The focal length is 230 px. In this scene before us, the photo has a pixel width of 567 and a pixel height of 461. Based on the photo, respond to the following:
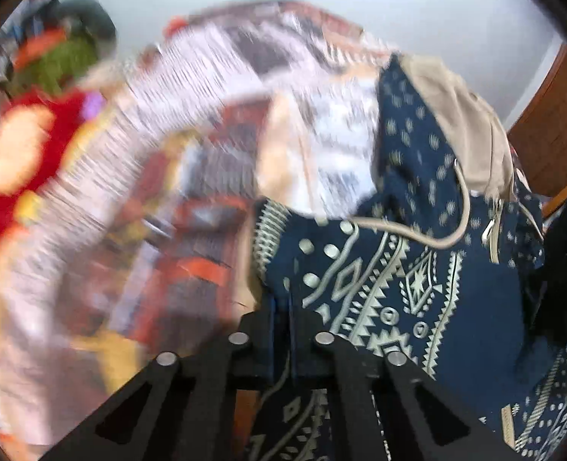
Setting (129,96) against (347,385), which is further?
(129,96)

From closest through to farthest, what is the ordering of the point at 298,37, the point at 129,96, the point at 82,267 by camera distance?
the point at 82,267
the point at 129,96
the point at 298,37

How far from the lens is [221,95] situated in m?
0.25

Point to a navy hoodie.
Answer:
[424, 286]

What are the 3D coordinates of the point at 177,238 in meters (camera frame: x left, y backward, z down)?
(0.070, -0.142, 0.005)

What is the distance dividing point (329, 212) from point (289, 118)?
0.285 ft

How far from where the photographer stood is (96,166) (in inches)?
6.07

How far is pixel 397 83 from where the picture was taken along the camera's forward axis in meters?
0.19

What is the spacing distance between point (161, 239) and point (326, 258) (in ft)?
0.35

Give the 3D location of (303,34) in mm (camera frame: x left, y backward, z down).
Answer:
(-36, -306, -351)

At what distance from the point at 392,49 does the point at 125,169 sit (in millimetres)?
590

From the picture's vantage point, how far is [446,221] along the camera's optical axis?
0.15 m

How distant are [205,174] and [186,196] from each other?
0.077 feet

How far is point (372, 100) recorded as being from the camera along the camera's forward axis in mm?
209

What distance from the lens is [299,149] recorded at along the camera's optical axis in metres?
0.18

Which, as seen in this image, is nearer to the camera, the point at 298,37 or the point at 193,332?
the point at 193,332

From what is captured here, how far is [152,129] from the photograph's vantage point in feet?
0.62

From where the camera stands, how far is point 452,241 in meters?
0.15
